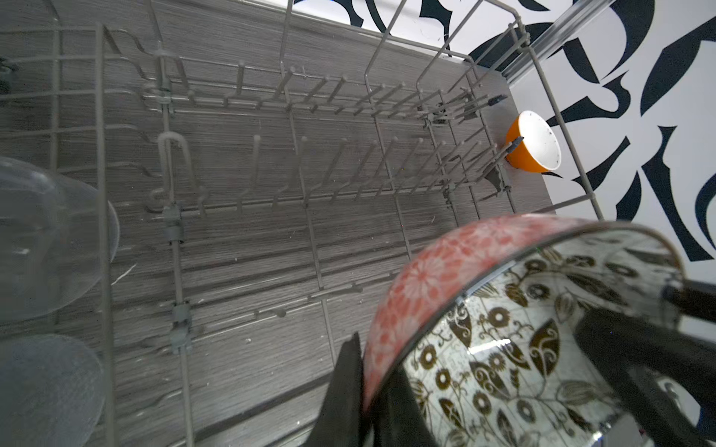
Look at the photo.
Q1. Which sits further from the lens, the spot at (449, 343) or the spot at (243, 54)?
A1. The spot at (243, 54).

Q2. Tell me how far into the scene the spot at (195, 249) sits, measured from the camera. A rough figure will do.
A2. 9 in.

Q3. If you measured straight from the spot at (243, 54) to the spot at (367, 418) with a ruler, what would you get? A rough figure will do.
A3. 15 in.

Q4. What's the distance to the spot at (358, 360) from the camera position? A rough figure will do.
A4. 3 in.

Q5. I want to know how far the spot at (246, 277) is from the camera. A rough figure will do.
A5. 9 in.

